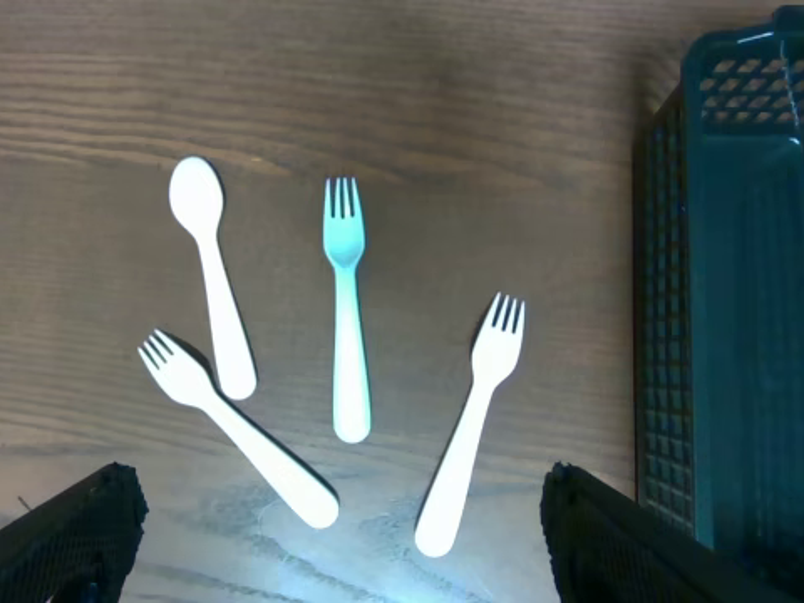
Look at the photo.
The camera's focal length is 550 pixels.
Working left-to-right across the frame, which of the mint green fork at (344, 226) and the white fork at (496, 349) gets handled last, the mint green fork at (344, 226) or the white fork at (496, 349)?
the white fork
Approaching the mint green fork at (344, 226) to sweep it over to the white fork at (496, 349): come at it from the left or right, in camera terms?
left
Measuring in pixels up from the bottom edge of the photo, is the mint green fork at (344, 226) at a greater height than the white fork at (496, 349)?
yes
